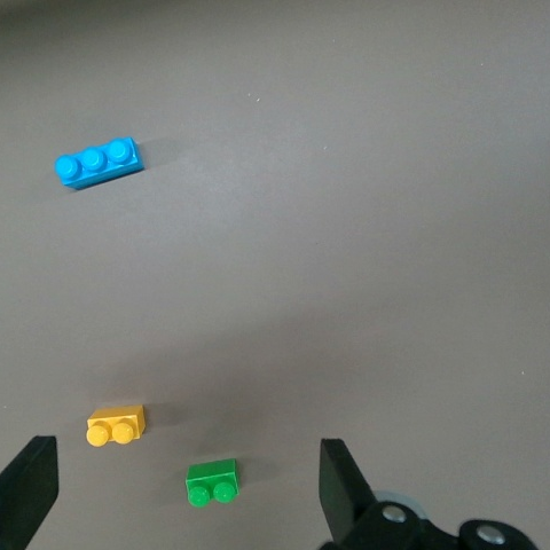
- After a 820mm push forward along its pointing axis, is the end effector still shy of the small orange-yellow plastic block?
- nope
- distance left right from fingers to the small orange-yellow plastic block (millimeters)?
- 109mm left
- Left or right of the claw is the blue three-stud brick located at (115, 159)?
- left
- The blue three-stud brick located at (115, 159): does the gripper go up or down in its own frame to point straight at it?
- up
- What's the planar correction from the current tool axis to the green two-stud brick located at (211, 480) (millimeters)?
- 0mm right; 219mm down
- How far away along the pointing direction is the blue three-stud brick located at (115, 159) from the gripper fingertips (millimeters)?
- 371mm
